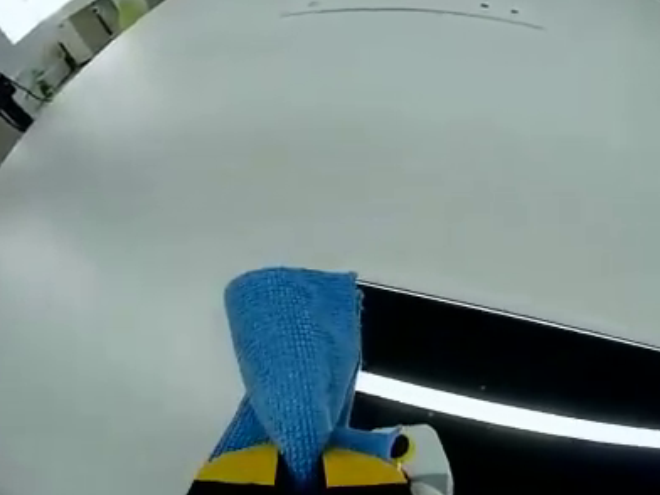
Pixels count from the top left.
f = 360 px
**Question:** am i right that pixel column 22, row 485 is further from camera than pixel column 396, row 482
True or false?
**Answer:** true

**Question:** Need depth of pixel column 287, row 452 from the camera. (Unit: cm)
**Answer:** approx. 8.5 cm

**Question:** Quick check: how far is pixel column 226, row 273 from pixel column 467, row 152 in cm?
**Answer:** approx. 14.6 cm

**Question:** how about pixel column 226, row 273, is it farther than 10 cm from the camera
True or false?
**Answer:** true

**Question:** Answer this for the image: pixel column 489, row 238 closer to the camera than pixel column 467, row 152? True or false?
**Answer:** true

